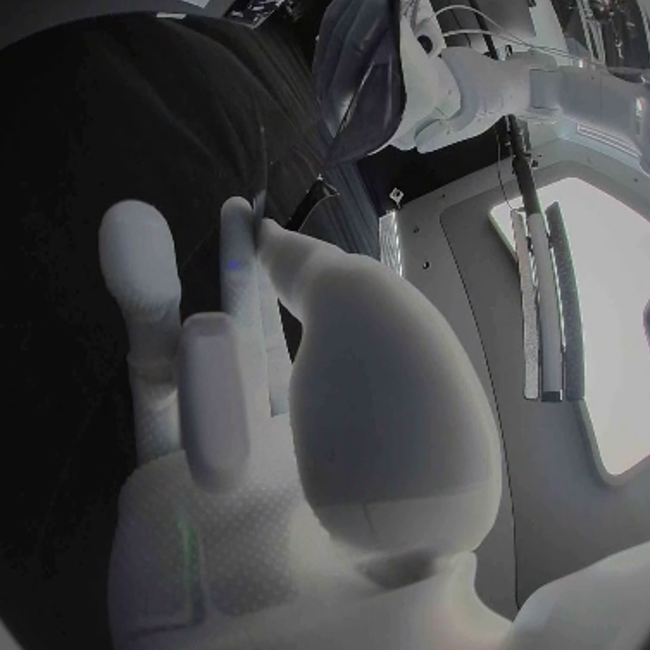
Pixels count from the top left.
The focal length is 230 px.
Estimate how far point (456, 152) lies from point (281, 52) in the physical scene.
My estimate is 2.17m.
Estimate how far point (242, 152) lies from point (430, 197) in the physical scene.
My estimate is 2.51m.
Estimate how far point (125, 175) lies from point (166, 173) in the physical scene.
My estimate is 0.13m.
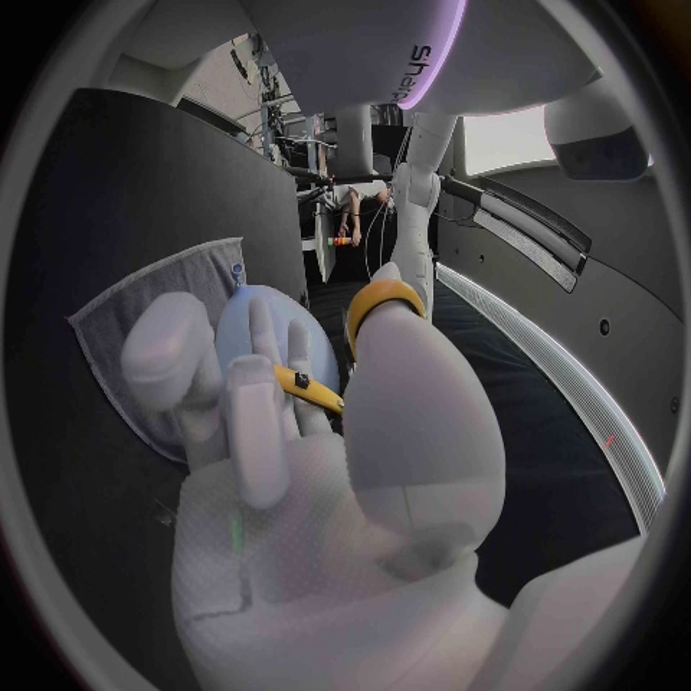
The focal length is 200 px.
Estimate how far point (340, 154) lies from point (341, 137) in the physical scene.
My estimate is 0.11m.
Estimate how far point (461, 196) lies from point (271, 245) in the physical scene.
My estimate is 0.65m.
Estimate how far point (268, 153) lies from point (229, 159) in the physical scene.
My estimate is 1.13m.
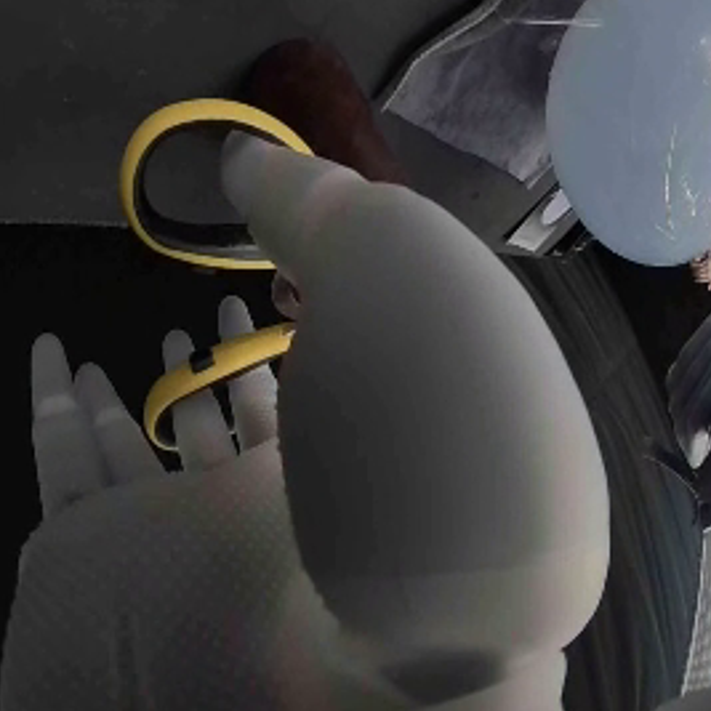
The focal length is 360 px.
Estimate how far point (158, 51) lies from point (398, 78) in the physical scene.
My estimate is 0.16m.
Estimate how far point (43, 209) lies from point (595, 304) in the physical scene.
My estimate is 2.53m.
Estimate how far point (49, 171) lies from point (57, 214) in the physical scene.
My estimate is 0.04m.
